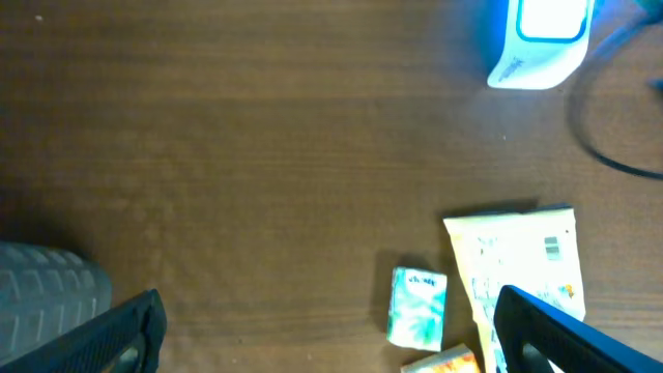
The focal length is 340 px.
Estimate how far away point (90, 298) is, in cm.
31.2
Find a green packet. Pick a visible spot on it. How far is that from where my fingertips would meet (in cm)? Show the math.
Where the fingertips would meet: at (329, 306), depth ~ 9.5 cm
Green packet: at (415, 325), depth ~ 33.7 cm
Ahead = object depth - fingertip depth = 33.7 - 9.5 = 24.2 cm
Right of the fingertips ~ 8.4 cm
Down from the fingertips ~ 10.5 cm
Distance = sqrt(ahead**2 + right**2 + down**2) = sqrt(24.2**2 + 8.4**2 + 10.5**2) = 27.7 cm
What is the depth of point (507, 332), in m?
0.090
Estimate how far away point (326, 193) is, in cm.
38.8
